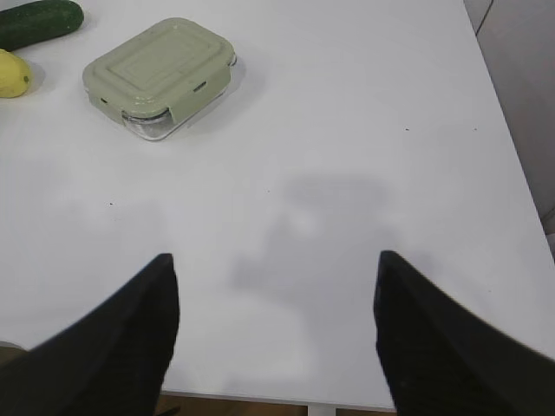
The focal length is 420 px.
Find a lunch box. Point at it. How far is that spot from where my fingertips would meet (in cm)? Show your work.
Where the fingertips would meet: at (275, 281), depth ≈ 12.1 cm
Lunch box: at (160, 77), depth ≈ 41.1 cm
Forward = object depth - fingertip depth = 41.1 - 12.1 = 29.0 cm
Right of the fingertips ≈ -11.3 cm
Down from the fingertips ≈ -13.6 cm
Total distance = sqrt(forward^2 + right^2 + down^2) = sqrt(29.0^2 + (-11.3)^2 + (-13.6)^2) = 34.0 cm
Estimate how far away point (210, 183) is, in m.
0.415
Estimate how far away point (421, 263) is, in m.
0.378
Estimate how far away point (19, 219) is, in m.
0.382
